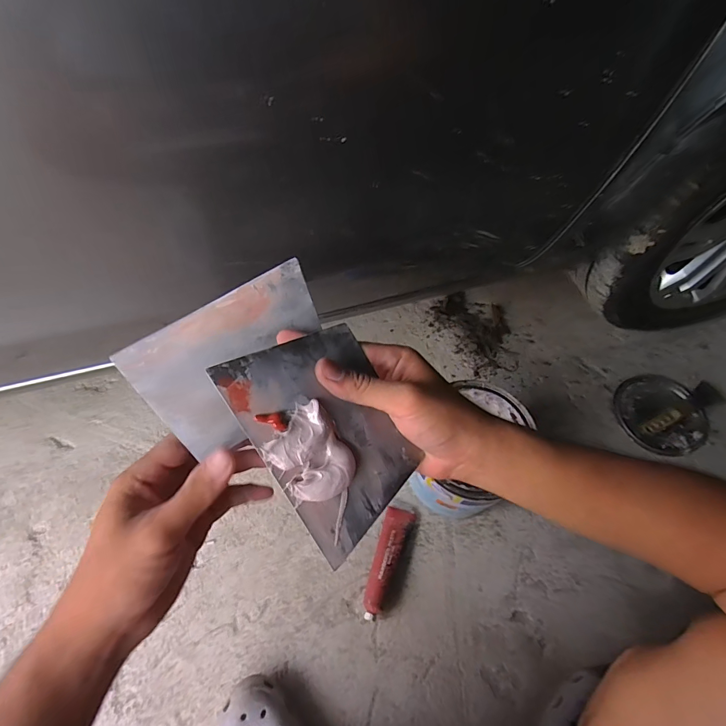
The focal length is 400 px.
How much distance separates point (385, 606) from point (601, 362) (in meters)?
0.68

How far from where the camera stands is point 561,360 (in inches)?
32.12

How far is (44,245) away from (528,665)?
1.26 m

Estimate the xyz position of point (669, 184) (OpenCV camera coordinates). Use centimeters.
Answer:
(35.4, -20.6, 45.9)

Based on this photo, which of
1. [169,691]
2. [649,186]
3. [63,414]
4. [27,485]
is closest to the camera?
[649,186]

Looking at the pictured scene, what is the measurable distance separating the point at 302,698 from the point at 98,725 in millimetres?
291

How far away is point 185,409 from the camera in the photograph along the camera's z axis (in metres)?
0.28

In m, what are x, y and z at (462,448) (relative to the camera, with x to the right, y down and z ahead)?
(0.067, 0.058, 0.268)

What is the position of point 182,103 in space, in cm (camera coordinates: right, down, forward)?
(-36.6, -52.7, 80.6)

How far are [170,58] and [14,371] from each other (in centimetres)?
67.9

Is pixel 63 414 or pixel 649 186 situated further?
pixel 63 414

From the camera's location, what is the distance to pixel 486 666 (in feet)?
1.92

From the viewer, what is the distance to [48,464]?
769mm

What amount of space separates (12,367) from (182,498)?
796 millimetres

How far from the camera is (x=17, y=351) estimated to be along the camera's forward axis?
2.561 feet

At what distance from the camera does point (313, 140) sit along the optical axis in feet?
2.65

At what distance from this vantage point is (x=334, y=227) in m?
0.89

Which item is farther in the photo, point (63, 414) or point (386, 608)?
point (63, 414)

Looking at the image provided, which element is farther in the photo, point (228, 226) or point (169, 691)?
point (228, 226)

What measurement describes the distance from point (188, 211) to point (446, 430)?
89.1 cm

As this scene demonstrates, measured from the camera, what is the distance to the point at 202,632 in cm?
61.8

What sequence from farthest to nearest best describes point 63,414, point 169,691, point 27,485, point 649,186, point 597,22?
point 63,414 > point 27,485 > point 169,691 > point 649,186 > point 597,22

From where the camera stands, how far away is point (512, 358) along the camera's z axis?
2.669ft
